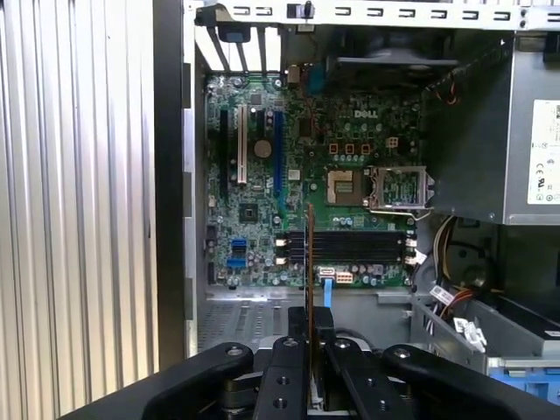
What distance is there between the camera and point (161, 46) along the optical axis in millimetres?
233

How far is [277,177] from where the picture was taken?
0.392 metres

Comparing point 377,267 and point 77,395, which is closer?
point 377,267

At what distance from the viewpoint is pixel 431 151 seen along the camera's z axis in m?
0.385

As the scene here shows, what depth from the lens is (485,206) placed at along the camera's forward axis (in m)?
0.285

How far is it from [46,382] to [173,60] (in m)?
0.433

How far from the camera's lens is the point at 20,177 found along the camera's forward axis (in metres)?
0.408

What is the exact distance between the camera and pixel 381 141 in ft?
1.299

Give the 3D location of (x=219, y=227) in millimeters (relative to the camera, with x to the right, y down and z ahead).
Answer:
(-71, 15, 400)

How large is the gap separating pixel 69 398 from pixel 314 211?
0.387 m

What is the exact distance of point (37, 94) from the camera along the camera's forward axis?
1.309 feet

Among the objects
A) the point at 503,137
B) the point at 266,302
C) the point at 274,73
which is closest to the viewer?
the point at 503,137

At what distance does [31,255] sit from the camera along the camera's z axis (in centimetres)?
42.1

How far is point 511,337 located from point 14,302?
1.795 feet

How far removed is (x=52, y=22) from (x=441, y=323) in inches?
21.06

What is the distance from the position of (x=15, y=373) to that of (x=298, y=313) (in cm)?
46.3

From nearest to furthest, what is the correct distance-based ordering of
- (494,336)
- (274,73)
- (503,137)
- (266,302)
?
(503,137), (494,336), (274,73), (266,302)

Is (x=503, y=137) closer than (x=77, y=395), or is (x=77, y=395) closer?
(x=503, y=137)

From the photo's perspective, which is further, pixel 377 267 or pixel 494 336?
pixel 377 267

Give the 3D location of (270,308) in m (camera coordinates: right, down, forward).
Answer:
(-0.011, 0.108, 0.393)

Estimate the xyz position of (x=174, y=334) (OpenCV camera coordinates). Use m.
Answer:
(-0.077, 0.088, 0.251)

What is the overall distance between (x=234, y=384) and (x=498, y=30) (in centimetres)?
27.9

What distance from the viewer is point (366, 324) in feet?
1.414
